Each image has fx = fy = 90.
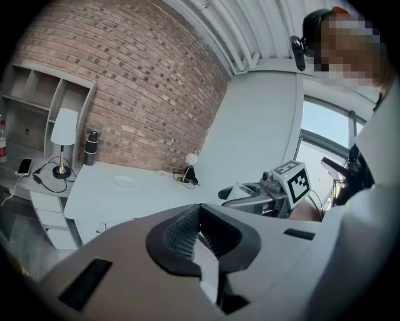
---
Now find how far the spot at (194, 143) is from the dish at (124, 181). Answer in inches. 38.1 inches
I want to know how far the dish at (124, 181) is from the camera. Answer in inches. 22.6 inches
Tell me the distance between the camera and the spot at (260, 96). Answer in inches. 42.4 inches
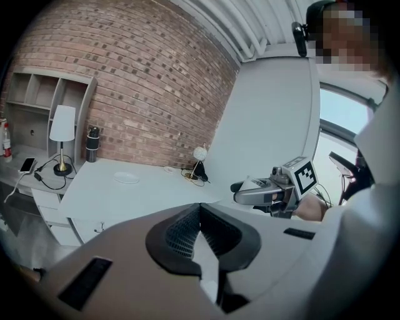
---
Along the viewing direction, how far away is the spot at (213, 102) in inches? 43.7 inches
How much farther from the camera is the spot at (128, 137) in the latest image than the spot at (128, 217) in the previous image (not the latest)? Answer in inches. 13.3 inches
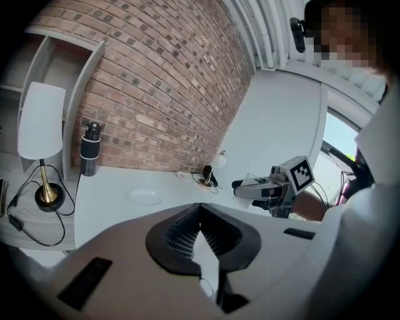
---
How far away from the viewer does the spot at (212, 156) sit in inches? 51.6 inches
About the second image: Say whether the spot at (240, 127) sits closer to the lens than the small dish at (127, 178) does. nope
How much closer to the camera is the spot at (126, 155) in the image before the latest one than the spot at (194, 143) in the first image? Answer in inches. 23.5 inches
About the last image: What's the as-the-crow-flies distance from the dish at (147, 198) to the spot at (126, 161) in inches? 11.7 inches
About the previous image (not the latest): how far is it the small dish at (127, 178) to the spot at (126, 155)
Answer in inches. 11.0 inches
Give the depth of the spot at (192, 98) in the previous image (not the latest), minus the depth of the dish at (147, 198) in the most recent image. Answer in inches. 19.3 inches
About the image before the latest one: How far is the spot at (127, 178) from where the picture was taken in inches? 21.6 inches
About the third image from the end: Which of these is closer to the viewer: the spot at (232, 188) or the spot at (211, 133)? the spot at (232, 188)
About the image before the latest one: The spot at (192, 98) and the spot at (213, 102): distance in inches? 12.7 inches
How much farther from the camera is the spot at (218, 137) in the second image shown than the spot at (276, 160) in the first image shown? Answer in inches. 15.8 inches
